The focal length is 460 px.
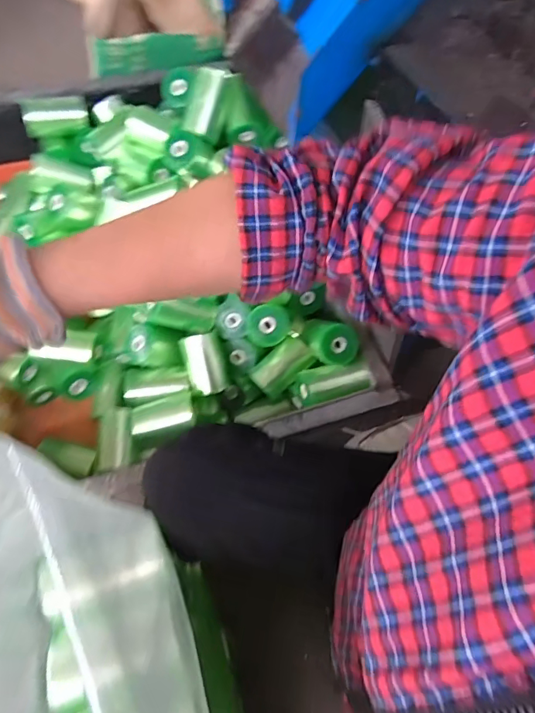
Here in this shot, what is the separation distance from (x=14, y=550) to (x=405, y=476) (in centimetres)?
32.2

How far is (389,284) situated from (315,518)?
237mm

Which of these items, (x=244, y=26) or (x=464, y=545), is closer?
(x=464, y=545)

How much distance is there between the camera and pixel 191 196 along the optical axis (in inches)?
10.62

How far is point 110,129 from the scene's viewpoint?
2.868 ft

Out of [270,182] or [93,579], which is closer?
[270,182]

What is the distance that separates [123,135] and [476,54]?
0.61 meters

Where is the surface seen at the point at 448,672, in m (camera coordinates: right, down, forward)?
(0.079, 0.138, 0.199)

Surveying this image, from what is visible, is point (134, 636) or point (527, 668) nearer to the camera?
point (527, 668)

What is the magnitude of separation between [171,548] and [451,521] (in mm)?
296

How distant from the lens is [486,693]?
191 millimetres

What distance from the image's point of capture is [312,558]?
42.4 cm

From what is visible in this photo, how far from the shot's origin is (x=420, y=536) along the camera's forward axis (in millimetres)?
232

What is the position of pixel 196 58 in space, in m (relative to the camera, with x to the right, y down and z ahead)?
(-0.149, -0.625, 0.957)

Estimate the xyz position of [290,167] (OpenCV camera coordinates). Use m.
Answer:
(0.013, -0.113, 0.272)

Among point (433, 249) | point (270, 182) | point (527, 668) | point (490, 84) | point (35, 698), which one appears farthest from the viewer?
point (490, 84)

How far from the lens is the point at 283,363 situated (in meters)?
0.80

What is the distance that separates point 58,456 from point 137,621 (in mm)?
448

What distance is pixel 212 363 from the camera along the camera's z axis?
0.80 meters

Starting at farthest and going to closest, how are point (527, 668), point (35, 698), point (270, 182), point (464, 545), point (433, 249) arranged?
point (35, 698) → point (270, 182) → point (433, 249) → point (464, 545) → point (527, 668)

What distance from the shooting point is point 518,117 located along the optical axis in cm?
52.4

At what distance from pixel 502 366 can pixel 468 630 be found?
0.11 metres

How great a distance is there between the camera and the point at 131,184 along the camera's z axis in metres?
0.88
